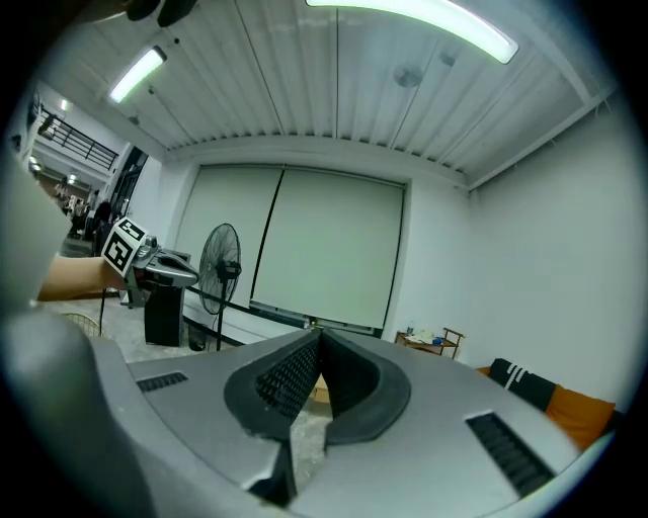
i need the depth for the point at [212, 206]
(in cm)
roughly 204.3 cm
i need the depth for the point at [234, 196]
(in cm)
roughly 203.3 cm
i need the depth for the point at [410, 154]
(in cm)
roughly 165.1 cm
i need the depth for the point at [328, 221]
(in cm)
roughly 192.1 cm
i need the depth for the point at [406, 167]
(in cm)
roughly 164.0 cm
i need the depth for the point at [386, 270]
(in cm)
roughly 184.0 cm
